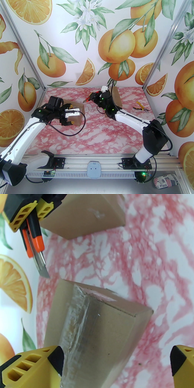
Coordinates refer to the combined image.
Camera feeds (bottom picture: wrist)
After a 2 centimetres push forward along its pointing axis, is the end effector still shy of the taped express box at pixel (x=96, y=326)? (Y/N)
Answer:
Y.
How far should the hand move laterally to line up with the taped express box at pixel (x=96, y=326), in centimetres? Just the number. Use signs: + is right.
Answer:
-1.7
